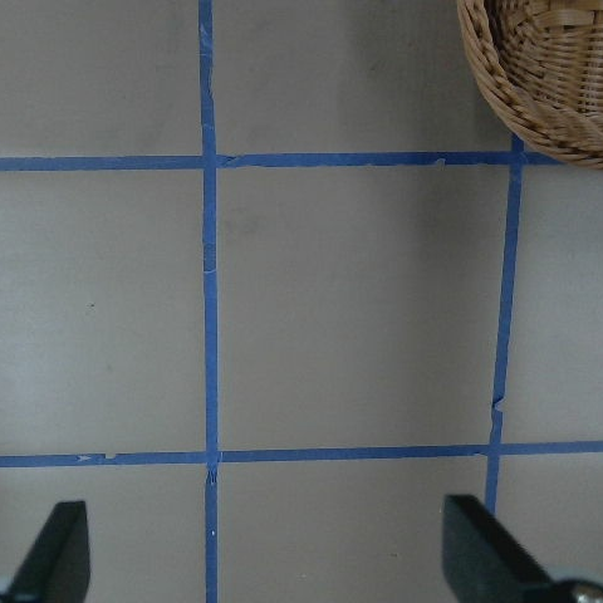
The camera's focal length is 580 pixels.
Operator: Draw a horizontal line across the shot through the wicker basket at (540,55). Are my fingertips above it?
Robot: no
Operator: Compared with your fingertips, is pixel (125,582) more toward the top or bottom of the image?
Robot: bottom
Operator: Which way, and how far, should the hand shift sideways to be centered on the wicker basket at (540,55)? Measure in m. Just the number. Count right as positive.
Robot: +0.222
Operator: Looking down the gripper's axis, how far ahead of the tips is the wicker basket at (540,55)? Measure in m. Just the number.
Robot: 0.288
